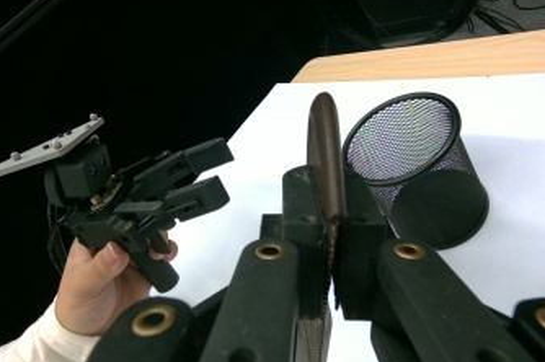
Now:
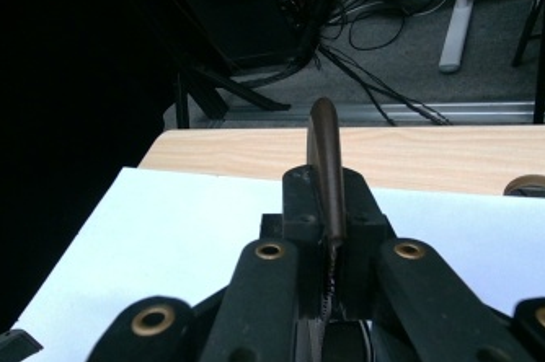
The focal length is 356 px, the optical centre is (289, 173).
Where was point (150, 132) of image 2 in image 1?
hidden
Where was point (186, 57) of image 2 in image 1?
[336, 20]
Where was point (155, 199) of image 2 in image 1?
[301, 101]
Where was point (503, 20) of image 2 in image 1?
out of view
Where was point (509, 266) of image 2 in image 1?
out of view
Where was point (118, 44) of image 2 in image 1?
[279, 9]
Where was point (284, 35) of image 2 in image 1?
out of view
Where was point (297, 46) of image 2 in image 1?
[450, 9]
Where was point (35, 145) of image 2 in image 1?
[209, 89]
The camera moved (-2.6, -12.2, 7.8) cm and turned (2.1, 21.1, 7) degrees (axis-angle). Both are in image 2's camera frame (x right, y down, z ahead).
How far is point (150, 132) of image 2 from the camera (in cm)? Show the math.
Same point in image 1: hidden, so can't triangulate
Estimated depth ≈ 149.4 cm
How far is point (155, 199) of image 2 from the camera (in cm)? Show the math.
Same point in image 1: (301, 101)
Lens distortion: small
Without the rotation = (301, 101) rotated by (-2.1, -21.1, -7) degrees = (157, 118)
Shift in y = 118 − 199 = -81 px
Pixels from centre = 118 − 173 = -55 px
Depth = (focal length × move down − pixels from centre × move ahead) ÷ shift = (356 × (-12.2) − (-55) × 7.8) ÷ (-81) = (-4343.2 − (-429)) ÷ (-81) = -3914.2 ÷ (-81) = 48.3 cm
